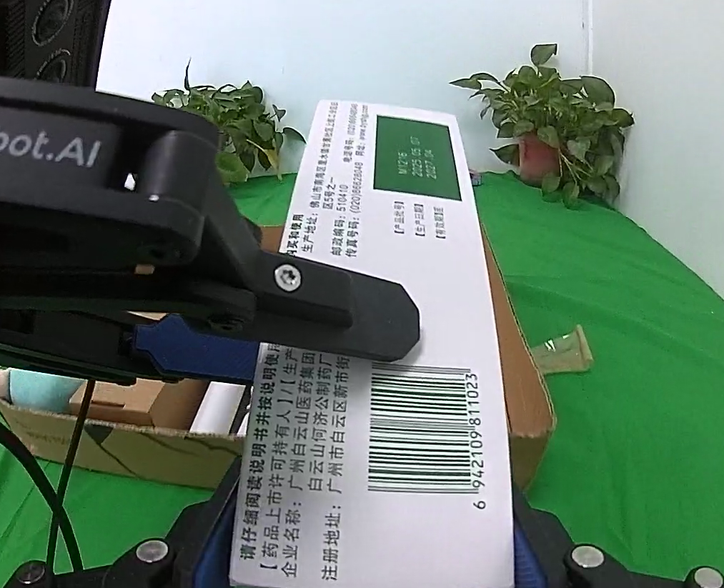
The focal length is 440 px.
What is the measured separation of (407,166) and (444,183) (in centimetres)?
1.5

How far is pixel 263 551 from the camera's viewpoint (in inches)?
3.14

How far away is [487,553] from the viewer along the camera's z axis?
82mm

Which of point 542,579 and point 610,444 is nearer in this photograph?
point 542,579

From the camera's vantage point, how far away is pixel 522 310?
1.623 feet

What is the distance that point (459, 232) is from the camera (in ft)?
0.465

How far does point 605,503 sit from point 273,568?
27.2 centimetres

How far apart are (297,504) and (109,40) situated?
1.584 meters

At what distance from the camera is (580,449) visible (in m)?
0.299

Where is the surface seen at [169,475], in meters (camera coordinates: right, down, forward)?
(-0.142, 0.128, 0.277)

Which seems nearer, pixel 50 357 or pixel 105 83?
pixel 50 357

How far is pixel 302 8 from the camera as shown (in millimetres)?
1051

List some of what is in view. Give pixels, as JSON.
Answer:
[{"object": "clear wrapper", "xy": [563, 348]}]

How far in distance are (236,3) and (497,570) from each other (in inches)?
55.08

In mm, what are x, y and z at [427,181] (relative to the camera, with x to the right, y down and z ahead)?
(23, -41, 155)

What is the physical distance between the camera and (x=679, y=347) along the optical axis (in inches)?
16.22

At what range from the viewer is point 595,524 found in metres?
0.237
